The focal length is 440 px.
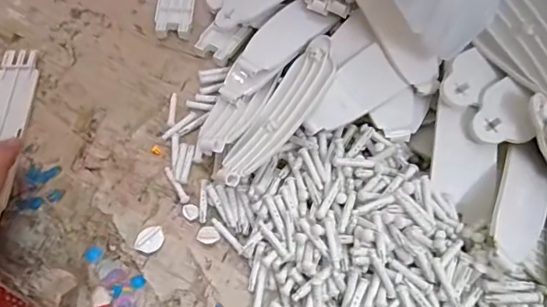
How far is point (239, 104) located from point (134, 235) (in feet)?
0.490

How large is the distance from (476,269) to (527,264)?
0.158 ft

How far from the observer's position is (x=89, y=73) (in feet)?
1.481

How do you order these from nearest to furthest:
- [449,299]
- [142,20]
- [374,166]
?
[449,299]
[374,166]
[142,20]

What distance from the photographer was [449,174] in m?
0.361

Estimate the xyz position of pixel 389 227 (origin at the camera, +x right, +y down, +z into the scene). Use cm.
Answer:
(9.0, 5.8, 33.9)

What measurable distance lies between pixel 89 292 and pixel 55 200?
89 mm

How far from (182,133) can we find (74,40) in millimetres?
175

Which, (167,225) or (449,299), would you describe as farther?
(167,225)

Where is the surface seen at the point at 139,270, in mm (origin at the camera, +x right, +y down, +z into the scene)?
(-108, 95, 352)

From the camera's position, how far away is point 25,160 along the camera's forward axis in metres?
0.396

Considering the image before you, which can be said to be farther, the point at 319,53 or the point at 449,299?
the point at 319,53

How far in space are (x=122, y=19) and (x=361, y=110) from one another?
0.292 m

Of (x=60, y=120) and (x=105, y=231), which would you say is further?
(x=60, y=120)

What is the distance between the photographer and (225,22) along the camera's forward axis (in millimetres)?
465

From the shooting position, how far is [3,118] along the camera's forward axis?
411 millimetres

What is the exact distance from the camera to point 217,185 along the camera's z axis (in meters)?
0.377

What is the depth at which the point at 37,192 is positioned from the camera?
1.251ft

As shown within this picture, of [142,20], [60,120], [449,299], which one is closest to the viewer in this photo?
[449,299]

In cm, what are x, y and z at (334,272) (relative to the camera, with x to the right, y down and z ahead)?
(4.5, 8.8, 32.4)

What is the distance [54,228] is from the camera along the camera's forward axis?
0.366 m

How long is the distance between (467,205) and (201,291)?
0.747 feet

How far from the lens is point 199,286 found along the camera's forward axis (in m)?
0.349
